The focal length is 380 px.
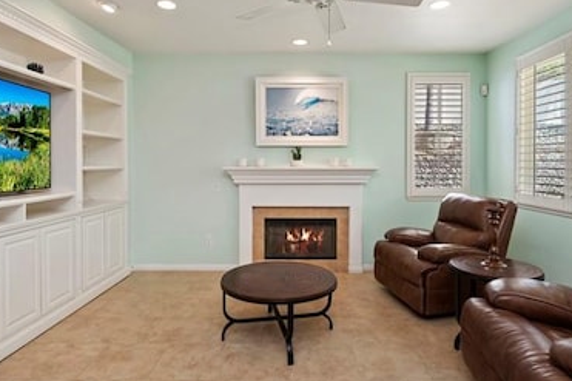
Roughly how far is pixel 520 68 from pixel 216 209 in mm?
3695

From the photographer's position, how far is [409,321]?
10.6 feet

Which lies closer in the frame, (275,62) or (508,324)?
(508,324)

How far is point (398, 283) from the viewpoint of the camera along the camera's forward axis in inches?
140

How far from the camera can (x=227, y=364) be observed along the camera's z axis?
262 cm

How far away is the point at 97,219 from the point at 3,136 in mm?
1241

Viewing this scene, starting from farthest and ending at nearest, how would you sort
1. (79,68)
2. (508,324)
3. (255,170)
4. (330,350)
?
(255,170), (79,68), (330,350), (508,324)

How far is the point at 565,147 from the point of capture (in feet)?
10.3

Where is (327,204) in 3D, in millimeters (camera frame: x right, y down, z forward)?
(513, 146, 4585)

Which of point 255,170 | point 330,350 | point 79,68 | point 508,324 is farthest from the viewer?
point 255,170

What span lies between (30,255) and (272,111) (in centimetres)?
278

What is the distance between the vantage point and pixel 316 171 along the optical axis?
4477mm

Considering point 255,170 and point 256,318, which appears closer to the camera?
point 256,318

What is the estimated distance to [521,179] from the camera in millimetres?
3799

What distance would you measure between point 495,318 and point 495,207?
4.34 feet

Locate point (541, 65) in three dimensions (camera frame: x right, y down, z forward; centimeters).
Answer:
(240, -118, 340)

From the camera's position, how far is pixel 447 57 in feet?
14.6

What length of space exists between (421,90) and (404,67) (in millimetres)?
351

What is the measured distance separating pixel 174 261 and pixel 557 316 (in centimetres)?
391

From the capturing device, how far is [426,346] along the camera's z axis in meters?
2.82

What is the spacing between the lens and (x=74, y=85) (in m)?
3.43

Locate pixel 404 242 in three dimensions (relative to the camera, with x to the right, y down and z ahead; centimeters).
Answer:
(125, 53, 397)

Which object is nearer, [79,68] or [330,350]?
[330,350]
